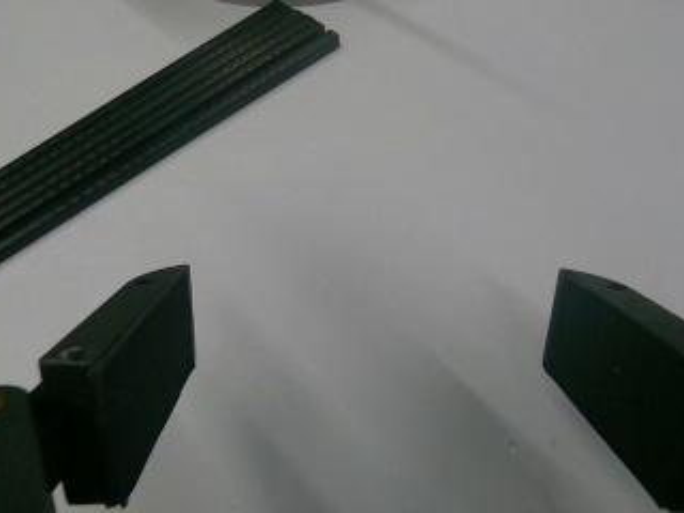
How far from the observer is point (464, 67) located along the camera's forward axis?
7.51 inches

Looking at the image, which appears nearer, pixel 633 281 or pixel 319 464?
pixel 319 464

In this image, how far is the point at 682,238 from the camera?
0.147 meters

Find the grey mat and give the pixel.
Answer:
[246, 3]

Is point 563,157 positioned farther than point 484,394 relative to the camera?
Yes

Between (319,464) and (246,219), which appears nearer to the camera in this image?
(319,464)

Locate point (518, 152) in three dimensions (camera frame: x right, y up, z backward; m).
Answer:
(0.062, 0.037, -0.166)

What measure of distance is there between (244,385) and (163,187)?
77 millimetres

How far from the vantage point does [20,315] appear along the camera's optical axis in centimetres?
13.3

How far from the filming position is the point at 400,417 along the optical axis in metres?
0.119

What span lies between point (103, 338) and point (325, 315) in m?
0.075

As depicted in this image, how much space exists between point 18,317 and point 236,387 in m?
0.070

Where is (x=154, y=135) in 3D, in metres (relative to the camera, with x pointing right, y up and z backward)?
(-0.069, 0.044, -0.167)

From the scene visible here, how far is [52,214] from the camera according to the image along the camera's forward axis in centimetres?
14.8

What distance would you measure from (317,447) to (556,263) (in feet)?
0.290

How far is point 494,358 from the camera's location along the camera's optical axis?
127 mm

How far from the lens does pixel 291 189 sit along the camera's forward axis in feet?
0.517

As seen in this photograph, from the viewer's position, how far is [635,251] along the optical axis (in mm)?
145
